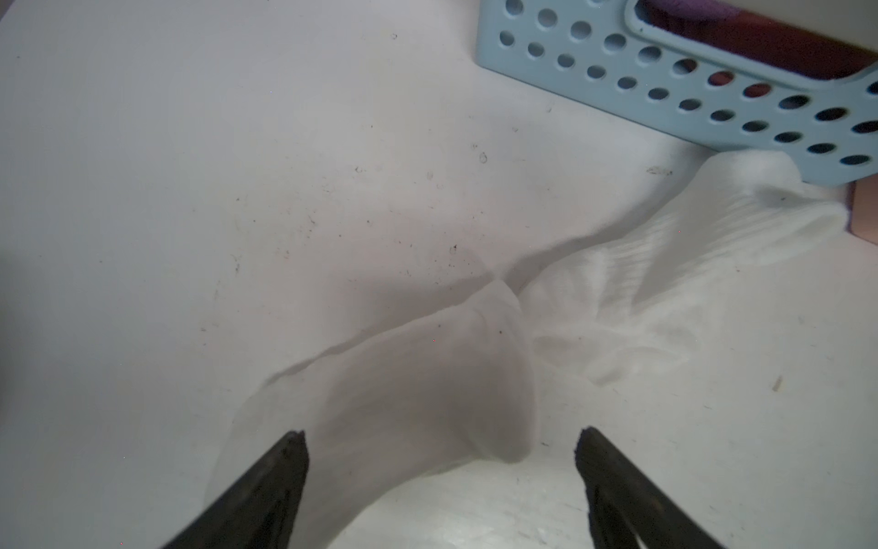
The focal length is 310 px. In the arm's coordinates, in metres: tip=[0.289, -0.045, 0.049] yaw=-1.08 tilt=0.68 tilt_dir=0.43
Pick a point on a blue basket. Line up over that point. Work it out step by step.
Blue basket: at (741, 63)
Going straight down, the gripper lands at: (432, 411)
Offset right in the picture ≈ 0.113 m
Offset up in the picture ≈ 0.122 m
Picture right, in the arm's axes = (cos(yaw), sin(yaw)) = (cos(-1.08), sin(-1.08)) = (0.471, -0.882)
Picture up, in the arm's axes = (-sin(yaw), cos(yaw)) = (0.882, 0.471)
Move = offset right × picture right + offset up × picture up = 0.113 × (0.471, -0.882) + 0.122 × (0.882, 0.471) = (0.161, -0.042) m
New position = tip + move = (0.289, -0.045) + (0.161, -0.042) = (0.450, -0.087) m
Length of the move = √(0.161² + (-0.042)²) = 0.166 m
Lined up before moving (within 0.02 m)? 0.166 ≥ 0.02, so no
